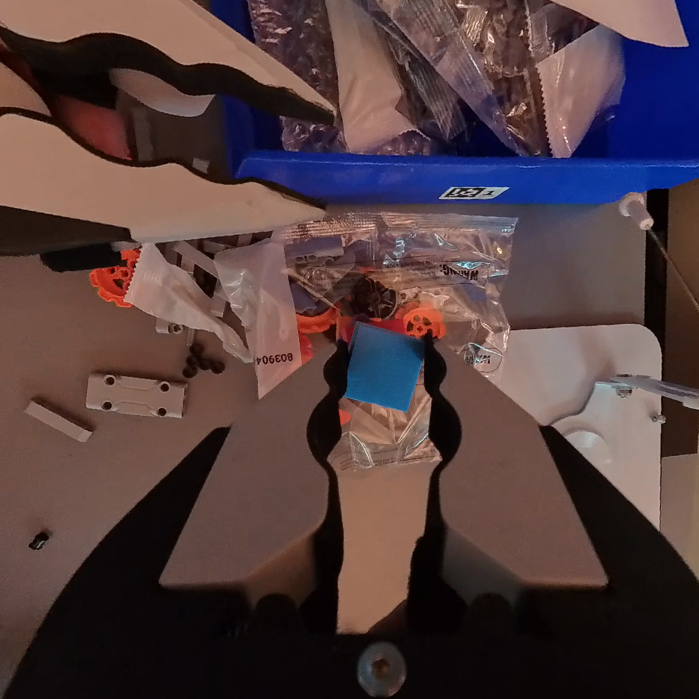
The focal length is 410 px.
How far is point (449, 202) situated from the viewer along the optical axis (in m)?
0.31

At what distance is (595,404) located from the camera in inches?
12.37

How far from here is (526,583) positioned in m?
0.06

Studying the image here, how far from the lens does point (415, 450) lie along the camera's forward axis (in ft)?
0.96

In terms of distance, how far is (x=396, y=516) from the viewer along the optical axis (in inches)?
12.04

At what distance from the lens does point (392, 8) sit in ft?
0.60

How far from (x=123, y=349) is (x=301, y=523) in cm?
25.6

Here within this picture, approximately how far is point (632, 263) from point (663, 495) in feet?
0.67

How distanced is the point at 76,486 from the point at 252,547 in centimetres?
27.5

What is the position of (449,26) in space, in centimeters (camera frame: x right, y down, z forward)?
(4.3, -13.1, 17.9)

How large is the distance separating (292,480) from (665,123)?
1.114 feet

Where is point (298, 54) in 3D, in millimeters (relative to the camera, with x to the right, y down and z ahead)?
(-26, -163, 251)

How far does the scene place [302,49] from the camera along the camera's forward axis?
251mm

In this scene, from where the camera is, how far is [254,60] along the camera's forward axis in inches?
5.62

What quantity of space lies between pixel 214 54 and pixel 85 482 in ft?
0.87

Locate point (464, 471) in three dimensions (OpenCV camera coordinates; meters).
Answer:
(0.023, 0.025, 0.078)

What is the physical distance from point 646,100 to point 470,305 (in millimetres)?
187

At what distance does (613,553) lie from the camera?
0.06 m
